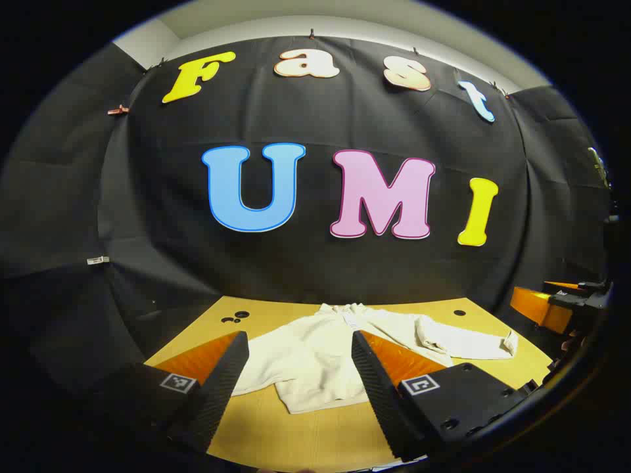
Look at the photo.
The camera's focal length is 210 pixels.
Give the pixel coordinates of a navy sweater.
No navy sweater in view, so I can't say.
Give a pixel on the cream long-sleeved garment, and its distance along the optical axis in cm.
(310, 361), 43.4 cm
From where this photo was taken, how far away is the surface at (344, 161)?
60.2 cm
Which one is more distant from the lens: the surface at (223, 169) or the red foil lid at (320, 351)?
I don't see the red foil lid anywhere in the frame.
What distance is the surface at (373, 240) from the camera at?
67.9 cm
